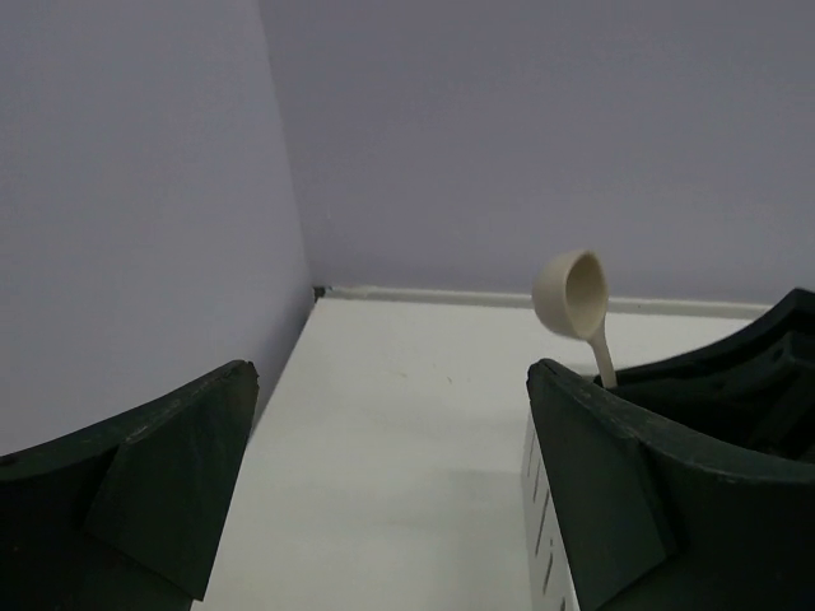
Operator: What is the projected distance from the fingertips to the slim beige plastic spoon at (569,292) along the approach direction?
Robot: 9.2 cm.
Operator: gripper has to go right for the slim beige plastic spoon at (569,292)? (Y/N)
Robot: Y.
